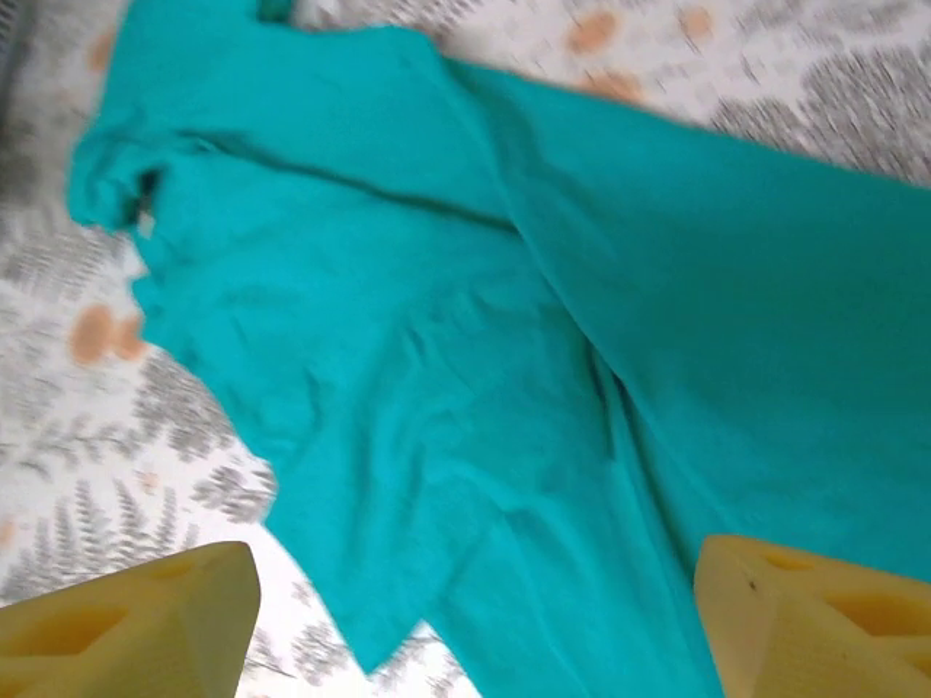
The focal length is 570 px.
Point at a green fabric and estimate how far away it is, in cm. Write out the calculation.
Location: (534, 335)
Edge pixels: (425, 619), (586, 96)
Span in the image = √((586 − 425)² + (619 − 96)²) = 547 px
Actual span ≈ 23.0 cm
Distance = focal length × actual span ÷ span in the image = 570 × 23.0 ÷ 547 = 24.0 cm
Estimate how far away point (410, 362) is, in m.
0.250
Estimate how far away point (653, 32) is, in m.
0.249
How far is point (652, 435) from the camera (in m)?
0.206
